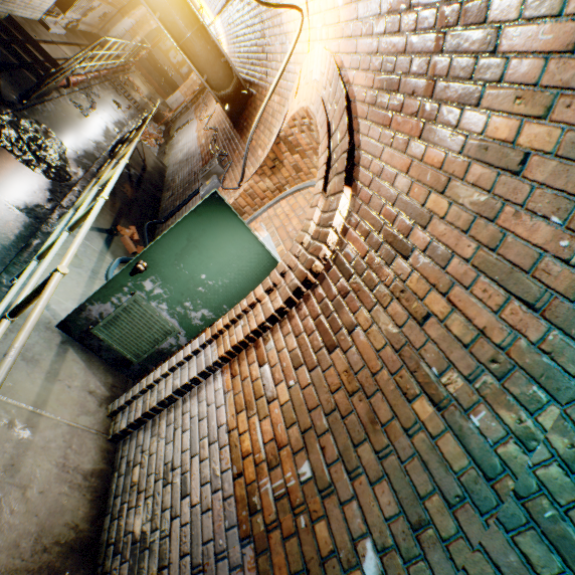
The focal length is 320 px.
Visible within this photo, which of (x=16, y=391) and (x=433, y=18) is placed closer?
(x=433, y=18)

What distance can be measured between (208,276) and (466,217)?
2.29 meters

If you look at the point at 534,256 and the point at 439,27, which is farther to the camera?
the point at 439,27

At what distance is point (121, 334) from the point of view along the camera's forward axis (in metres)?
3.24

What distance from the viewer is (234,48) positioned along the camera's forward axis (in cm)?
753

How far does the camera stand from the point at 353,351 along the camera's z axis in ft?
6.25

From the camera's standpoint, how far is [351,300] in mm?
2063

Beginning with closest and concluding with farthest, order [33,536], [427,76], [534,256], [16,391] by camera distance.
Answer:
[534,256] → [427,76] → [33,536] → [16,391]

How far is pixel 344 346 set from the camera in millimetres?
1976

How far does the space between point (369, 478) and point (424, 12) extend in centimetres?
220

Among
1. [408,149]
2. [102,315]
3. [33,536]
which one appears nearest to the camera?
[408,149]

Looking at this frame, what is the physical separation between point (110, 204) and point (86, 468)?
4.36m

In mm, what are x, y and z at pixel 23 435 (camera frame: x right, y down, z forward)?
(-1964, 1097, 2358)

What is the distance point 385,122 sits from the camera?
6.41ft

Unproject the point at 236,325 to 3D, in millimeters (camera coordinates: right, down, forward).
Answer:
(-437, 314, 2726)

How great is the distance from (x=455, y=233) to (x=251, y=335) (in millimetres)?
1645

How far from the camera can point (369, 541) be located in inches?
55.8

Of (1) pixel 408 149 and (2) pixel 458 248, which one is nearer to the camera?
(2) pixel 458 248

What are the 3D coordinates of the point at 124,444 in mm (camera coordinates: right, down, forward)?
(-1476, 1409, 2894)

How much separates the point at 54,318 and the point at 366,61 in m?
3.56

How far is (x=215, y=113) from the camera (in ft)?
32.4

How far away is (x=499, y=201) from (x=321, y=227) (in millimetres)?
1288

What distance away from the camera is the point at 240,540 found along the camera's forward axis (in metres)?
1.79
